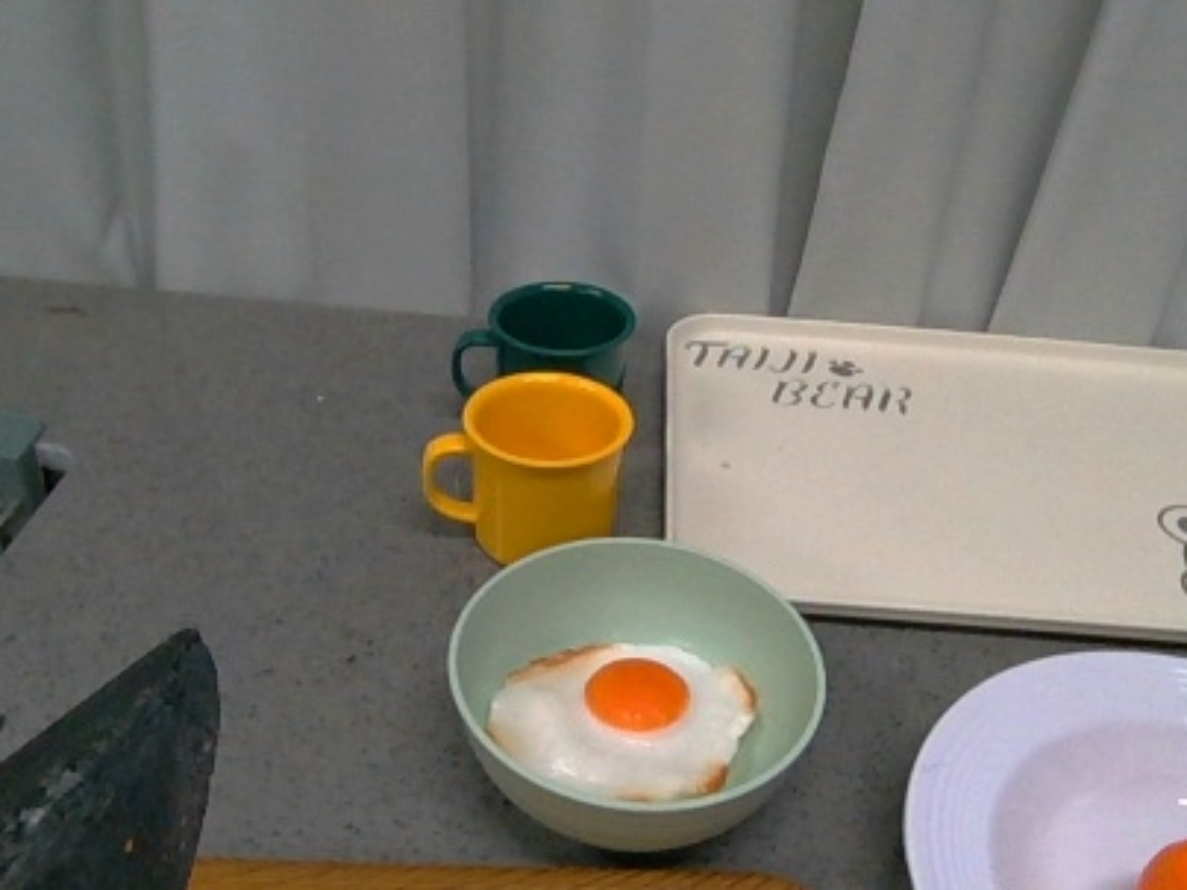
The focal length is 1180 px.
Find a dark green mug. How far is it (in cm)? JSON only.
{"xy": [574, 327], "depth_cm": 63.9}
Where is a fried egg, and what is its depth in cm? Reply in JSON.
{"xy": [612, 721], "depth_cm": 43.5}
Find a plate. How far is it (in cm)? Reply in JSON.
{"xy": [1056, 773], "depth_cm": 43.7}
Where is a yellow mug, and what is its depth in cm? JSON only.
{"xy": [542, 436], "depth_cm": 56.0}
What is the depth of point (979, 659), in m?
0.52
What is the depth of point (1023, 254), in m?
0.70
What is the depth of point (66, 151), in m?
0.72
